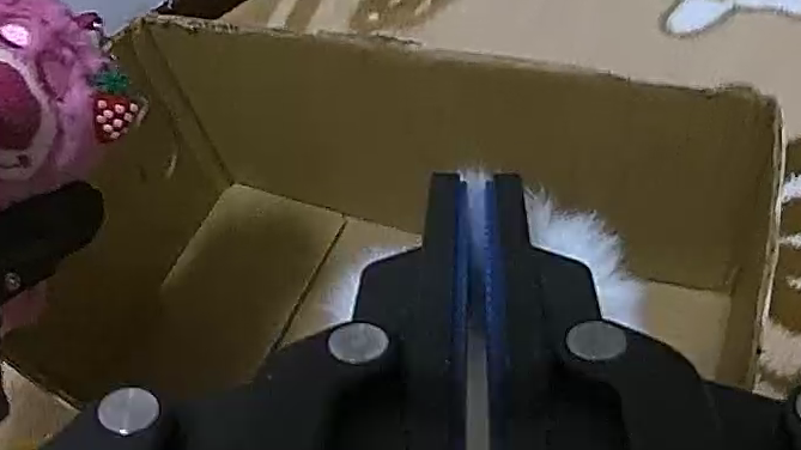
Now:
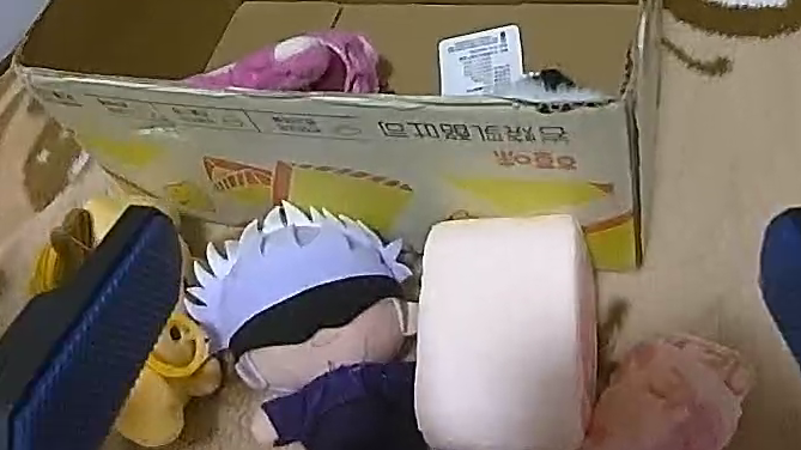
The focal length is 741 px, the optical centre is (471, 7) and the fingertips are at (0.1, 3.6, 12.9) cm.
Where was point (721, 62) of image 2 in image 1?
[800, 377]
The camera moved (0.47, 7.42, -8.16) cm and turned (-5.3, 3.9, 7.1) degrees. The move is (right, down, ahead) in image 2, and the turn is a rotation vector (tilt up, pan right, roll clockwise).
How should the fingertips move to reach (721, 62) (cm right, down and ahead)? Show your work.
Match in image 1: (800, 377)
Lens distortion: too large to triangulate
Depth by eye: about 32.8 cm
Right of the camera: about 11.5 cm
Down from the camera: about 2.6 cm
From the fingertips = (right, down, depth) - fingertips = (11.5, 2.6, 32.8) - (0.1, 3.6, 12.9) = (11.4, -1.0, 19.9) cm
Would the fingertips close on that exact spot? no
